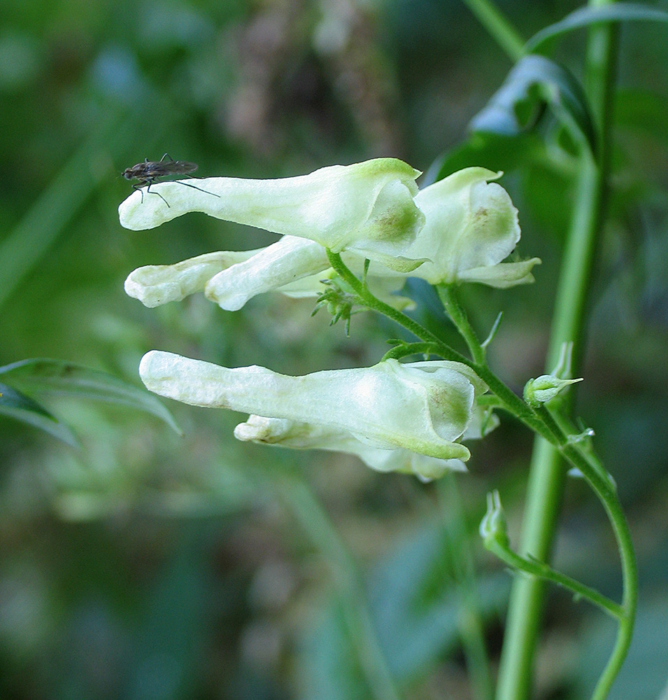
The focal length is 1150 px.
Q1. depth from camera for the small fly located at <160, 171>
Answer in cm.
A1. 8.1 cm.

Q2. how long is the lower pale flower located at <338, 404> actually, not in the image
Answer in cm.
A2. 2.1 cm.

